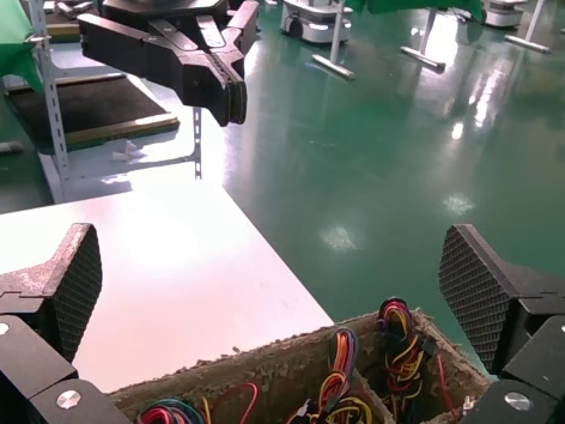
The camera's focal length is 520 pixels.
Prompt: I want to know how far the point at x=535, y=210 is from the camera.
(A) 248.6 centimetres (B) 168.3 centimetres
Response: (A) 248.6 centimetres

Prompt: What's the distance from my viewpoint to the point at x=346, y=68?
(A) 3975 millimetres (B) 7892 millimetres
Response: (A) 3975 millimetres

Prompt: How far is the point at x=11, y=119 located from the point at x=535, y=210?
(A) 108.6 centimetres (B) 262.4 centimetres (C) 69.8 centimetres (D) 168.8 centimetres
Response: (B) 262.4 centimetres

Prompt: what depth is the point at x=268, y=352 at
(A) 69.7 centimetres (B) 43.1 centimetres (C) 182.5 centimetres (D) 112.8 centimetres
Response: (B) 43.1 centimetres

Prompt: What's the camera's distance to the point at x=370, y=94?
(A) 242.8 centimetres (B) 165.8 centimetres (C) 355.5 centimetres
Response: (C) 355.5 centimetres

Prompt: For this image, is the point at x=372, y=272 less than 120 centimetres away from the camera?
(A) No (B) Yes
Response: (A) No

